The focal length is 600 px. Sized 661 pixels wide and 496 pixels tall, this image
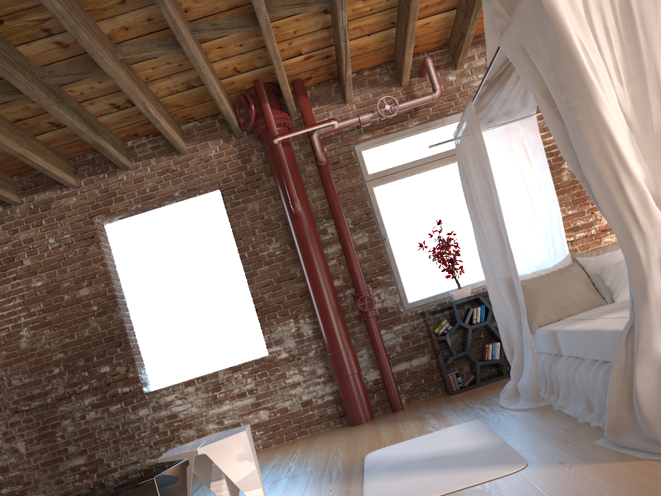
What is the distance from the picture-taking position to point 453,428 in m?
4.05

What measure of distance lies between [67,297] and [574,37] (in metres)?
5.31

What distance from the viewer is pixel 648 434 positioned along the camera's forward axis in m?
2.42

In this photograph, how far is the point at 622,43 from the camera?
103 inches

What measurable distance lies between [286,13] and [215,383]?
3.44 m

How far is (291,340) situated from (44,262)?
262cm

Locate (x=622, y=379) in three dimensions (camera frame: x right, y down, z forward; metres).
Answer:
(1.32, 0.59, 2.62)

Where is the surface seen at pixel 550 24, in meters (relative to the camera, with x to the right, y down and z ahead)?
(0.95, -0.96, 2.65)

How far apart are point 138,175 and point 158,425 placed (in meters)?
2.51

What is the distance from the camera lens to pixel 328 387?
591 cm

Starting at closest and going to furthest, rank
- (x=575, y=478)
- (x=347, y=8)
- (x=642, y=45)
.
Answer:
(x=575, y=478)
(x=642, y=45)
(x=347, y=8)

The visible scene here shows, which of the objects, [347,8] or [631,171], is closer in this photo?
[631,171]

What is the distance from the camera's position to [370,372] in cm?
591

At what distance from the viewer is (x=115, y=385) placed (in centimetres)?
602

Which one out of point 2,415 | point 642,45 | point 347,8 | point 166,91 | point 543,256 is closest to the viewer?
point 642,45

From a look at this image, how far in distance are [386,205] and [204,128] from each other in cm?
201

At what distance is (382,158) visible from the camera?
6.28 m

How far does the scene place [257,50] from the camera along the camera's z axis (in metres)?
5.40

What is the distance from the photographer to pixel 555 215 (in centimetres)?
476

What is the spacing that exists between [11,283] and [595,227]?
19.3ft

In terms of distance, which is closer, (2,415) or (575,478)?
(575,478)

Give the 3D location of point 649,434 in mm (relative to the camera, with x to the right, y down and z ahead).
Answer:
(1336, 779, 2404)

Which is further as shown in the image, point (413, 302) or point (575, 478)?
point (413, 302)
